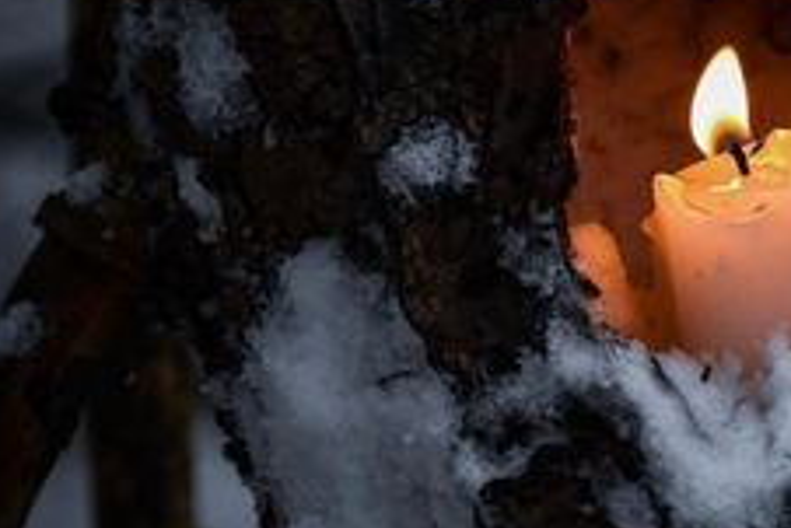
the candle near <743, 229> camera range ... 61.7 centimetres
